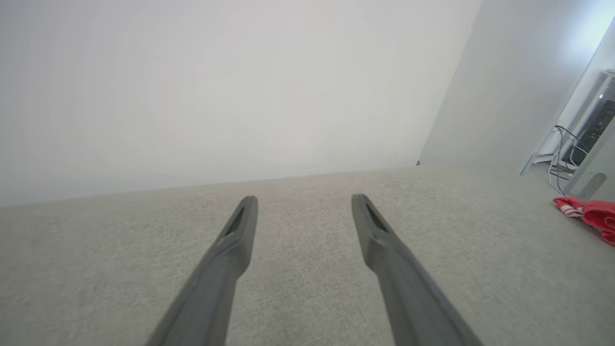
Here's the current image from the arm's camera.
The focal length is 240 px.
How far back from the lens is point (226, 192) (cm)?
Around 30.1cm
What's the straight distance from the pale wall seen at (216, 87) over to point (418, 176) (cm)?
Around 36.8cm
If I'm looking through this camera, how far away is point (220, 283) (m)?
Around 0.067m
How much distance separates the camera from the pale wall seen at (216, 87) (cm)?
Around 38.8cm
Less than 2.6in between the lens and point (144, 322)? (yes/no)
No
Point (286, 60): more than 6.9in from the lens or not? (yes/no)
Yes
